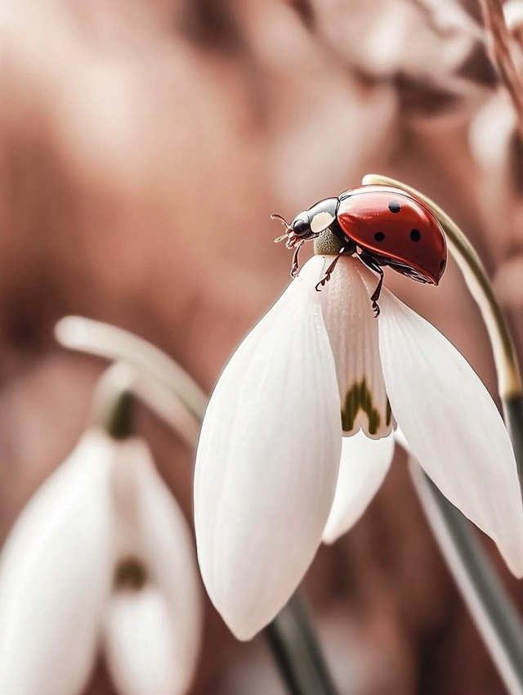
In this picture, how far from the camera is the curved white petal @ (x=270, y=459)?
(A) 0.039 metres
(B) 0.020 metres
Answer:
A
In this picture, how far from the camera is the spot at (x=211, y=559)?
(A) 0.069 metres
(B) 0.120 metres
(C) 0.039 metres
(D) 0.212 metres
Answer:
C
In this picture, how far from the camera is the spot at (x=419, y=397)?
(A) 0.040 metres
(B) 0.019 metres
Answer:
A
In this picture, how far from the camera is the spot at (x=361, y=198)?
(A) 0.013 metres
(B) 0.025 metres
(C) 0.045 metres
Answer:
C
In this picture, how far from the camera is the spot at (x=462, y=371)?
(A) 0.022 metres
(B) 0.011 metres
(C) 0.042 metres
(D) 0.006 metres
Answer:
C
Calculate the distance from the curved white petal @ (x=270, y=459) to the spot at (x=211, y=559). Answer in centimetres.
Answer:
0.5 centimetres
